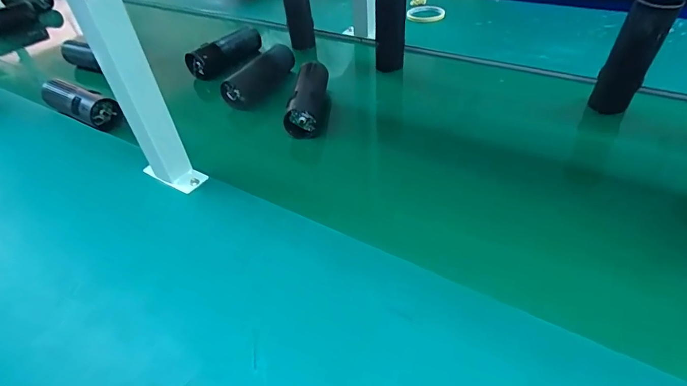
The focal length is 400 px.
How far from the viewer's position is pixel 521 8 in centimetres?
93.2

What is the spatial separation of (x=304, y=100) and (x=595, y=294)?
2.063 feet

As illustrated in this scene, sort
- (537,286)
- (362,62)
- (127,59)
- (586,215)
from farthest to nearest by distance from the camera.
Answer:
1. (362,62)
2. (537,286)
3. (586,215)
4. (127,59)

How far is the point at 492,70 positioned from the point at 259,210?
50.4 centimetres

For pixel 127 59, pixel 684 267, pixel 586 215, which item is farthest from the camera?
pixel 586 215

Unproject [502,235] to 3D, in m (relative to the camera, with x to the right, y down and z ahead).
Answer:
(0.338, 0.091, 0.849)

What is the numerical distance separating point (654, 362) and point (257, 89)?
80.7 centimetres

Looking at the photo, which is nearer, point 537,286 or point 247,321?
point 247,321

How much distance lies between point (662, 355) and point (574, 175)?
1.043 feet

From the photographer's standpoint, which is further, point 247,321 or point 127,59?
point 127,59

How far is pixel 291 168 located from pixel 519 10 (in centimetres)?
65.0

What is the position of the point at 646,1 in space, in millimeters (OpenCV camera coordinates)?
(397, -251, 523)

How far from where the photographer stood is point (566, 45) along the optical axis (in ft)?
2.54

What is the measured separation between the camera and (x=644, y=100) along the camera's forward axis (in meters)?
0.61

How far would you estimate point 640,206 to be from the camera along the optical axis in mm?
659

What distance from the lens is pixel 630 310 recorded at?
0.69 m

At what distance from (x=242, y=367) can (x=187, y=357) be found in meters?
0.05

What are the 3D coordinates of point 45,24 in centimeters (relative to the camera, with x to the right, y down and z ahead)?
(-86.0, -48.8, 115.2)

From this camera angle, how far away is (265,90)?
2.375 feet

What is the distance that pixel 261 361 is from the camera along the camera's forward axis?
364 millimetres

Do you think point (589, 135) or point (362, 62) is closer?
point (589, 135)

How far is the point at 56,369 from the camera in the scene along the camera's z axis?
406 mm

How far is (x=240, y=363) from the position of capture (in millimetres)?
361
